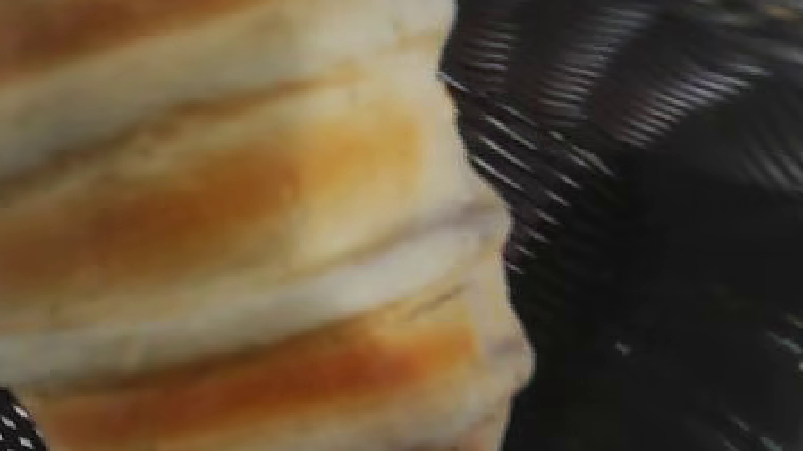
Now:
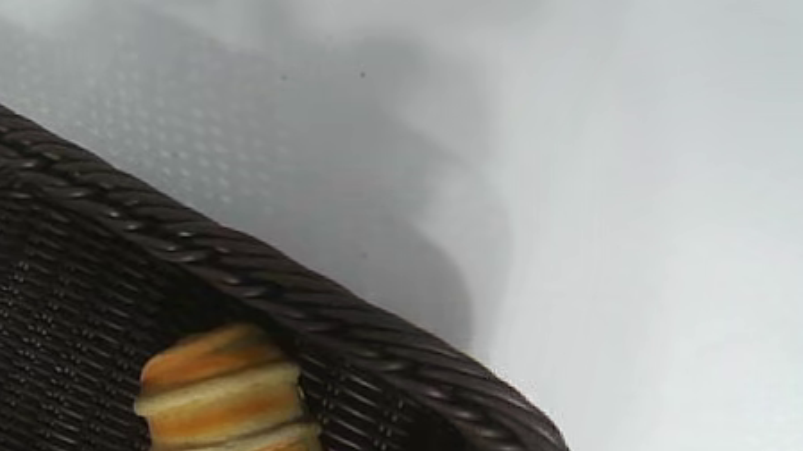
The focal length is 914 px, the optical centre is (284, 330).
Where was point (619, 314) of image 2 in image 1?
out of view
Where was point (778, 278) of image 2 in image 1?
out of view
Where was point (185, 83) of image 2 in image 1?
out of view
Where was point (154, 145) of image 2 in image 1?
out of view
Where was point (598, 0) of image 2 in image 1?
out of view
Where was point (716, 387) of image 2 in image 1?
out of view
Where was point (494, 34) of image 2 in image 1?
out of view
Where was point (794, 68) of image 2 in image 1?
out of view
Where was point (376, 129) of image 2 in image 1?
out of view
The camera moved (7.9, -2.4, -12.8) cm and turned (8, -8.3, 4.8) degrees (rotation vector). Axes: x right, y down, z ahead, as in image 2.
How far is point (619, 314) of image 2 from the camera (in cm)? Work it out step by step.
Same point in image 1: out of view, so can't triangulate
Depth by eye: about 32.6 cm
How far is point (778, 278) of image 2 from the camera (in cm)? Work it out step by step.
Same point in image 1: out of view, so can't triangulate
Depth by eye: about 31.4 cm
